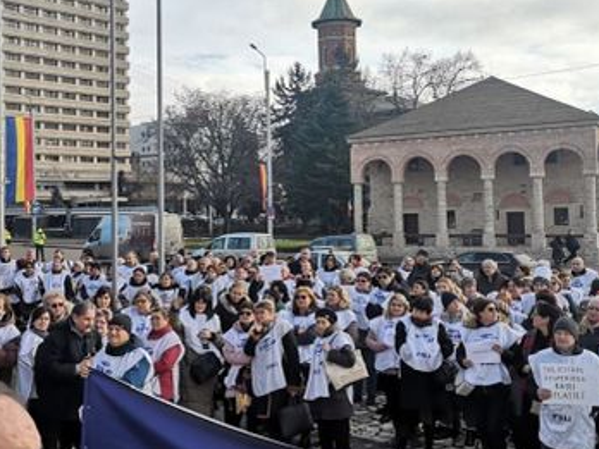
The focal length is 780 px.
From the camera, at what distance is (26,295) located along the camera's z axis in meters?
14.7

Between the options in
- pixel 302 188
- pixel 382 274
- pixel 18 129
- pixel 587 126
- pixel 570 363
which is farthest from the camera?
pixel 302 188

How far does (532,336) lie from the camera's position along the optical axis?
303 inches

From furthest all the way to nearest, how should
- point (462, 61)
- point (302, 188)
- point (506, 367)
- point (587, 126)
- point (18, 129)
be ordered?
point (462, 61), point (302, 188), point (587, 126), point (18, 129), point (506, 367)

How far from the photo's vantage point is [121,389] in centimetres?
528

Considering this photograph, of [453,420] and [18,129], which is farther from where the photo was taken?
[18,129]

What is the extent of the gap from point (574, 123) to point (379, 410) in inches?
1562

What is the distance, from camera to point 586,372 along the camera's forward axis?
21.3ft

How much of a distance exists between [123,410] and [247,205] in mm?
63868

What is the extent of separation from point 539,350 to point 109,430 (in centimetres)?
426

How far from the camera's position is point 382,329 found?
9376 mm

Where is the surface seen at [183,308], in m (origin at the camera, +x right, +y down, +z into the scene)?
(-1.53, 1.11, 10.12)

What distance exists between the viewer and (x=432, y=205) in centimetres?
5394

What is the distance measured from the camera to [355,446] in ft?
29.9

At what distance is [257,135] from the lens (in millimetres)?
68447

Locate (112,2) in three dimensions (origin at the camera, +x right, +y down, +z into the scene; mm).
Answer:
(-3683, -4378, 15172)

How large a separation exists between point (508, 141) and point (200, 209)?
37.6 meters

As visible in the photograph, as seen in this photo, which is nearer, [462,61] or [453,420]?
[453,420]

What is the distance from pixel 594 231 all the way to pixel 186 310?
41.7 meters

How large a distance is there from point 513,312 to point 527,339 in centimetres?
298

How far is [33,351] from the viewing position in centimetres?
759

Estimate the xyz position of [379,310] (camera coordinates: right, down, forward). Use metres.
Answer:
(1.24, 1.34, 12.09)
